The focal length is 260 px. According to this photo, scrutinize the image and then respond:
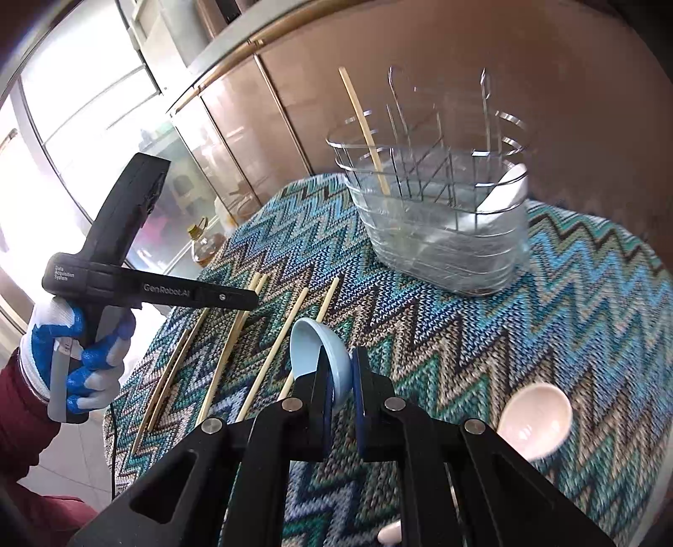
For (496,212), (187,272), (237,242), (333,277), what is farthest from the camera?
(187,272)

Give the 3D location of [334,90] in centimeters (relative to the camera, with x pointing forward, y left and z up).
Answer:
(29.2, 1.1, 27.9)

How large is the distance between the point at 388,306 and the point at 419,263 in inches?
1.84

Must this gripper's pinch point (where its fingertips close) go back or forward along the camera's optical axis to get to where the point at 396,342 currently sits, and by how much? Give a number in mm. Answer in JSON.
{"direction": "forward", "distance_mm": 74}

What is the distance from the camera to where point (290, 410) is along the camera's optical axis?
2.90 inches

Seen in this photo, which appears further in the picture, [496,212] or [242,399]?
[242,399]

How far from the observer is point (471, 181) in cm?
13.1

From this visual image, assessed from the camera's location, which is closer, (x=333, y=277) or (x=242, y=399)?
(x=242, y=399)

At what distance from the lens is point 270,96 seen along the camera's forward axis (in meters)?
0.352

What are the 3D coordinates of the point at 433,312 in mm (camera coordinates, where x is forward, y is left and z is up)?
(209, -76, -21)

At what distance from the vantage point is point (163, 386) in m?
0.255

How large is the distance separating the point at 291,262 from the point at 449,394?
0.227m

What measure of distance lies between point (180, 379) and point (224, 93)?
53.7cm

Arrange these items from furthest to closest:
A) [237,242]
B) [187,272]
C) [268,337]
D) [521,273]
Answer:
[187,272] → [237,242] → [268,337] → [521,273]

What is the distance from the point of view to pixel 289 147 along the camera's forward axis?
444mm

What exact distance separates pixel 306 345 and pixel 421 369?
0.097 m

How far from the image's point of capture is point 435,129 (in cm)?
26.9

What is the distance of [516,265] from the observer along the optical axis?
0.183 metres

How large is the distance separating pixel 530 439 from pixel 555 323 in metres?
0.096

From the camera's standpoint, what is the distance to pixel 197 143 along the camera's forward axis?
610 mm

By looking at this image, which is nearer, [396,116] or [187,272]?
[396,116]

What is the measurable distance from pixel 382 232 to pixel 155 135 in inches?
82.35

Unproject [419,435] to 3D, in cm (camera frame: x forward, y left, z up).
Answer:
(6.3, -2.2, -4.2)

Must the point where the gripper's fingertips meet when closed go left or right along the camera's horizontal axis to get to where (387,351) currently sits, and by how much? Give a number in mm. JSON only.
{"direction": "right", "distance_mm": 35}

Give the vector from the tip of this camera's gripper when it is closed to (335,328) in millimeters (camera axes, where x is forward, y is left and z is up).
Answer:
(102, 7, -1)

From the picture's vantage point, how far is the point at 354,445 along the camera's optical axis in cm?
16.3

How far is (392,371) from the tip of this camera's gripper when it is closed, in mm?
77
